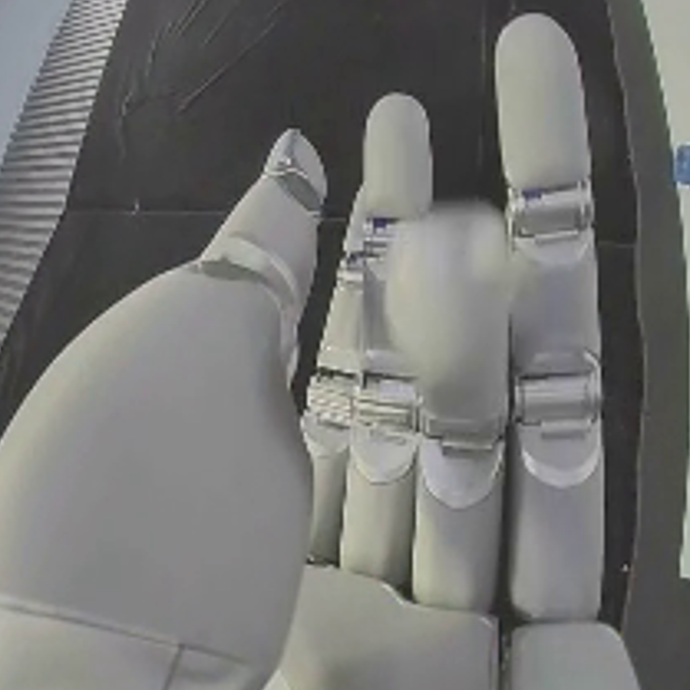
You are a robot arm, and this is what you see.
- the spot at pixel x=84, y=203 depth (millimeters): 971
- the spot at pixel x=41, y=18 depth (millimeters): 1364
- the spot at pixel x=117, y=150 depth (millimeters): 980
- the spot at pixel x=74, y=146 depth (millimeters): 1082
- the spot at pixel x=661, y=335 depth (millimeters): 237
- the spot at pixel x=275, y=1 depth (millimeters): 941
